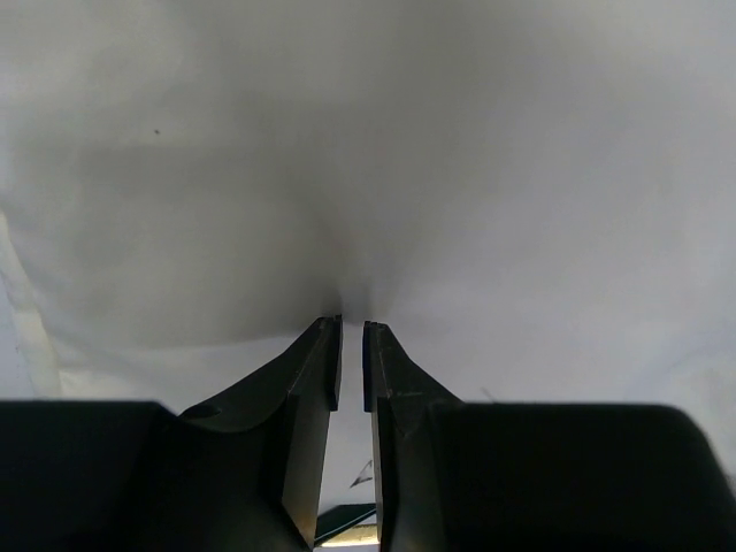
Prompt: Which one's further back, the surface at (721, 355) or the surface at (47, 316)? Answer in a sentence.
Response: Of the surface at (721, 355) and the surface at (47, 316), the one farther from the camera is the surface at (721, 355).

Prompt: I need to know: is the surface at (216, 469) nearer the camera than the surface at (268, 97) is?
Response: yes

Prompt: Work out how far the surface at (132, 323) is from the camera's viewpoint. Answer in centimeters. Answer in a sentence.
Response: Seen from the camera, the surface at (132, 323) lies at a depth of 13.7 centimetres.

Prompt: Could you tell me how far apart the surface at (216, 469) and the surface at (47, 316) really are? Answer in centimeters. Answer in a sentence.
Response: A straight line from the surface at (216, 469) to the surface at (47, 316) would be 11.5 centimetres long.

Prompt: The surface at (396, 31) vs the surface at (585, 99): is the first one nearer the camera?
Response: yes

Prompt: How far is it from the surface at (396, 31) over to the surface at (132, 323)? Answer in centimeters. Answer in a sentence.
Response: The estimated distance from the surface at (132, 323) to the surface at (396, 31) is 11.1 centimetres.

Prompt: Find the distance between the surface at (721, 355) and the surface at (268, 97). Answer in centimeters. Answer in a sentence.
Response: Measured point to point, the surface at (721, 355) and the surface at (268, 97) are 25.8 centimetres apart.

